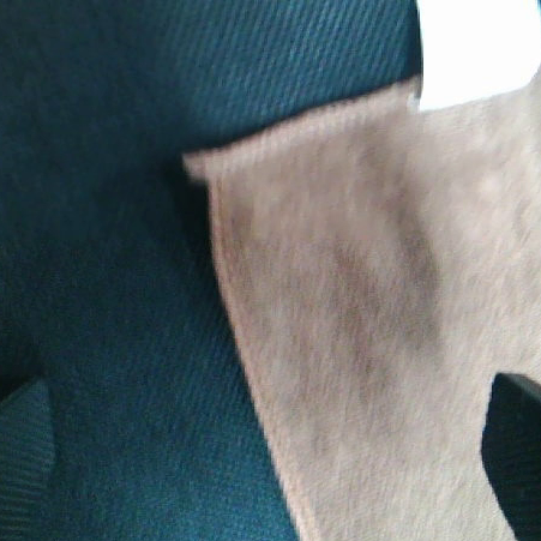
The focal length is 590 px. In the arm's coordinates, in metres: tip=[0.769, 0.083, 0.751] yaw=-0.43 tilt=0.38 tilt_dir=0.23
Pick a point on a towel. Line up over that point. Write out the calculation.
Towel: pixel (367, 289)
Spot straight below the gripper: (240, 383)
Error right in the picture ≈ 0.032 m
Error up in the picture ≈ 0.021 m
Picture right, in the arm's axes = (cos(yaw), sin(yaw)) = (cos(-0.43), sin(-0.43)) = (0.909, -0.417)
Picture up, in the arm's axes = (-sin(yaw), cos(yaw)) = (0.417, 0.909)
Move = error right × picture right + error up × picture up = 0.032 × (0.909, -0.417) + 0.021 × (0.417, 0.909) = (0.038, 0.006) m
Target = tip + move = (0.769, 0.083) + (0.038, 0.006) = (0.807, 0.089) m
Distance to move = √(0.038² + 0.006²) = 0.038 m
Lined up already (within 0.02 m)? 0.038 ≥ 0.02, so no
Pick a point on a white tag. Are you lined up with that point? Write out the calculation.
White tag: pixel (478, 49)
Spot straight below the gripper: (240, 383)
Error right in the picture ≈ 0.058 m
Error up in the picture ≈ 0.080 m
Picture right, in the arm's axes = (cos(yaw), sin(yaw)) = (cos(-0.43), sin(-0.43)) = (0.909, -0.417)
Picture up, in the arm's axes = (-sin(yaw), cos(yaw)) = (0.417, 0.909)
Move = error right × picture right + error up × picture up = 0.058 × (0.909, -0.417) + 0.080 × (0.417, 0.909) = (0.086, 0.049) m
Target = tip + move = (0.769, 0.083) + (0.086, 0.049) = (0.855, 0.132) m
Distance to move = √(0.086² + 0.049²) = 0.099 m
Lined up (within 0.02 m)? 0.099 ≥ 0.02, so no
